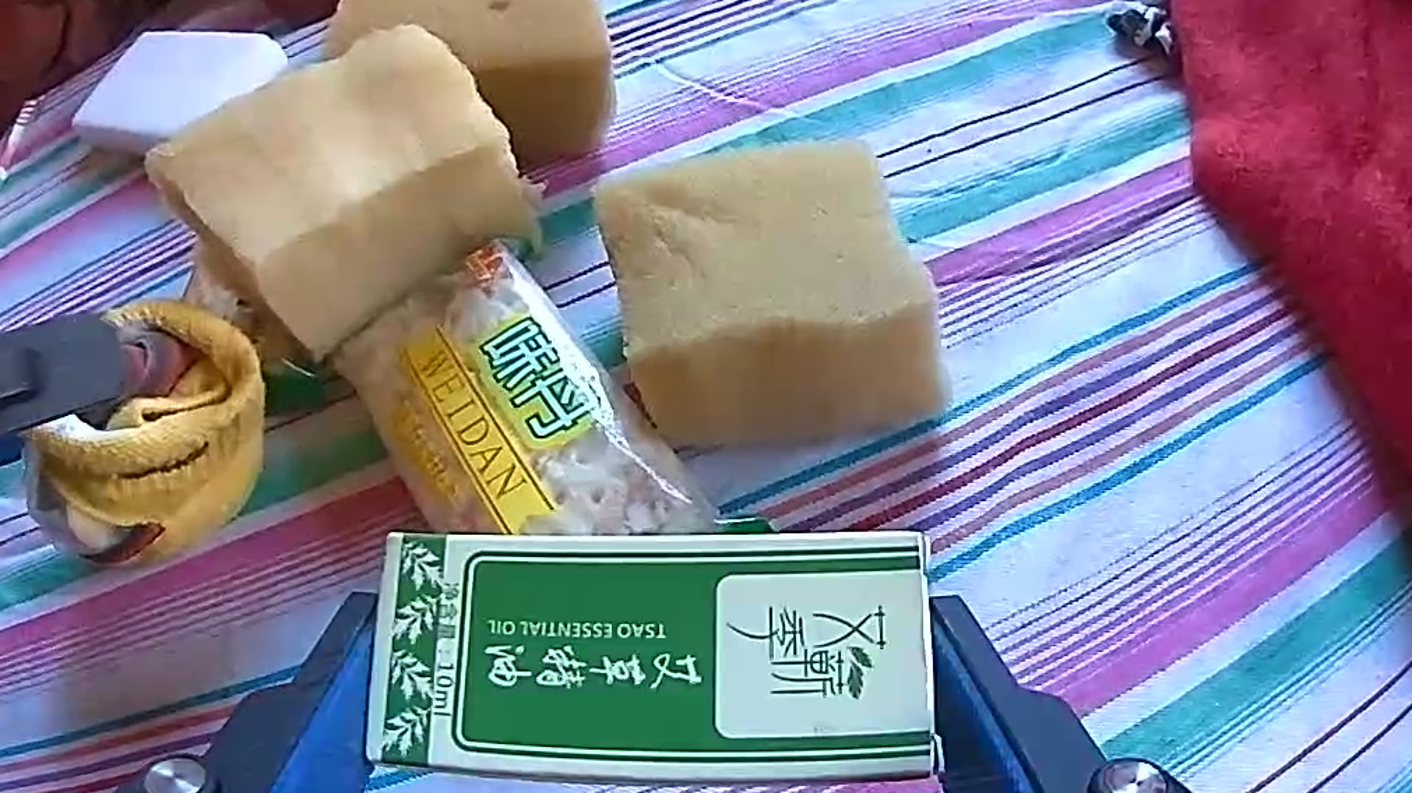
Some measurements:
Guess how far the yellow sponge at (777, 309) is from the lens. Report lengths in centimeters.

Around 15.8 centimeters

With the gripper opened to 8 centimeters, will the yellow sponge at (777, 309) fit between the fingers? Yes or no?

Yes

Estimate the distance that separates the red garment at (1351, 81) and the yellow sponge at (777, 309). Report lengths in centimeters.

Around 16.2 centimeters

